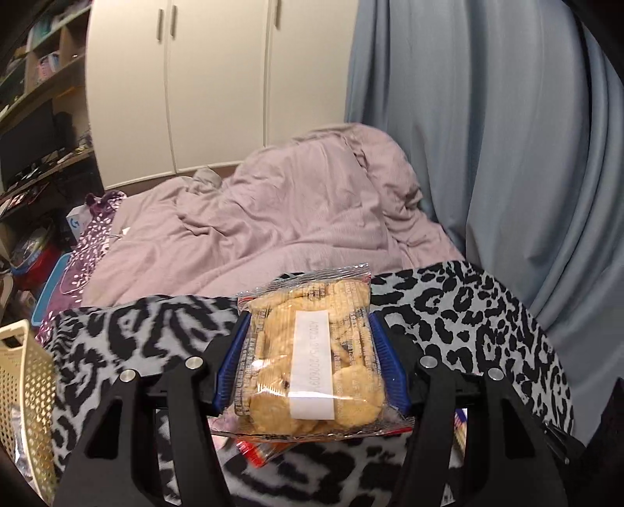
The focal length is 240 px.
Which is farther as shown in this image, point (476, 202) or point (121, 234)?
point (121, 234)

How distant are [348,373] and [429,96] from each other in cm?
83.0

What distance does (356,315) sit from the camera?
0.355 ft

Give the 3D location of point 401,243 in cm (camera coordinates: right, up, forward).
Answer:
(30.3, 4.1, 75.5)

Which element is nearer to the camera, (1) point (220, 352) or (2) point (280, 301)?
(1) point (220, 352)

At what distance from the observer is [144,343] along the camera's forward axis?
20.2 centimetres

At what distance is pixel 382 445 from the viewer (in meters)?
0.15

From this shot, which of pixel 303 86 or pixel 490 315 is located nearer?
pixel 490 315

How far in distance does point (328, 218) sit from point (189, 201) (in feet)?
1.49

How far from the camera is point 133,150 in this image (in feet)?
2.73

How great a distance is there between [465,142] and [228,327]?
0.68 meters

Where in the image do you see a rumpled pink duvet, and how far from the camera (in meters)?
(273, 222), 0.657 meters

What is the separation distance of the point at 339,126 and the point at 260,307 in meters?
1.07

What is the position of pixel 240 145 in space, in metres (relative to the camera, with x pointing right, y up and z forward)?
(-0.327, 0.514, 1.006)

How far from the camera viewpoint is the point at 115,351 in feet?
0.60

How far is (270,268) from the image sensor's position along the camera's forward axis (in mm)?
432

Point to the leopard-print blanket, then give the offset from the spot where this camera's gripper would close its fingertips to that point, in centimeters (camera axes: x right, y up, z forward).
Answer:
(488, 312), offset (25.5, -4.7, 13.7)

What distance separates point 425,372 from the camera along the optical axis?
0.07 meters

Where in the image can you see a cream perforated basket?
[23, 402]

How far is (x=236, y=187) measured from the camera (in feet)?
2.57
